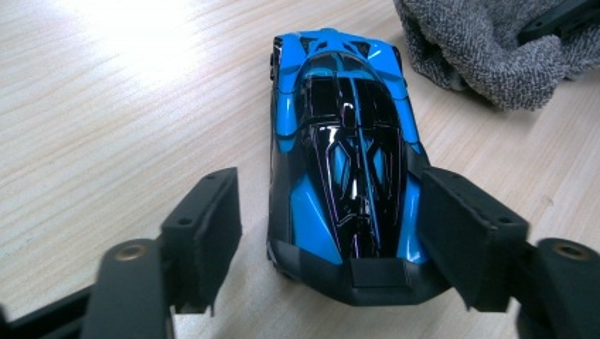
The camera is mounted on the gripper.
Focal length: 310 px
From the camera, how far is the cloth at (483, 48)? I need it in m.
approx. 0.162 m
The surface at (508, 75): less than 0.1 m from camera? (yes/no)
no
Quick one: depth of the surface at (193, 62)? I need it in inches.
approx. 6.9 in
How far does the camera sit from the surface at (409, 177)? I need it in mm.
approx. 116 mm
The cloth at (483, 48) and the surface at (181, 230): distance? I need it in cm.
approx. 17.4 cm
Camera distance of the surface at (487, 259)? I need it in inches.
approx. 2.6 in
